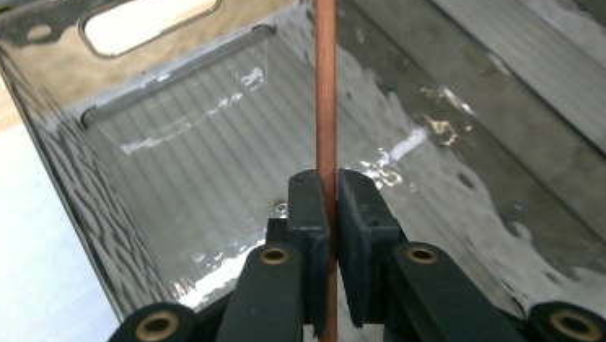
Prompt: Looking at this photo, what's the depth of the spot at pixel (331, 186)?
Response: around 9.7 centimeters

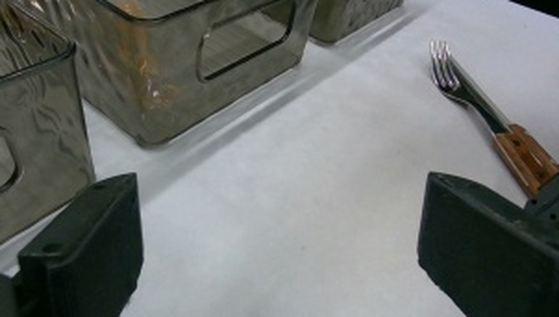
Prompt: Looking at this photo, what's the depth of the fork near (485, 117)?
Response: around 29.0 centimeters

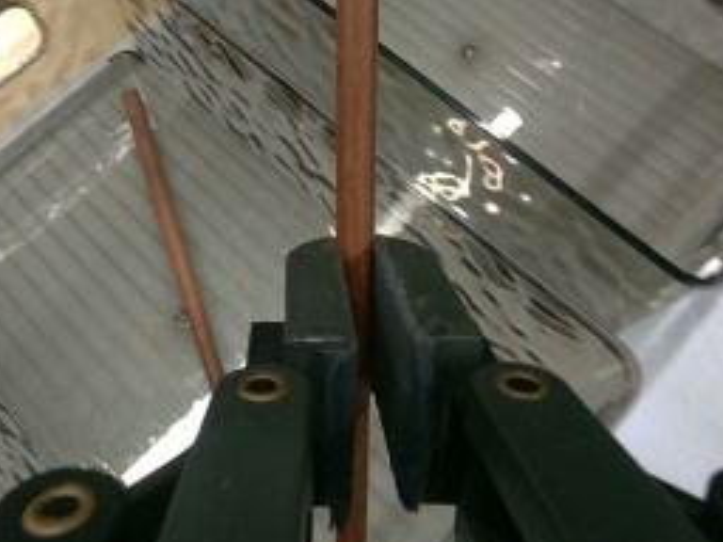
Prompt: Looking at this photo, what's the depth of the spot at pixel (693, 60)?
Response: around 30.0 centimeters

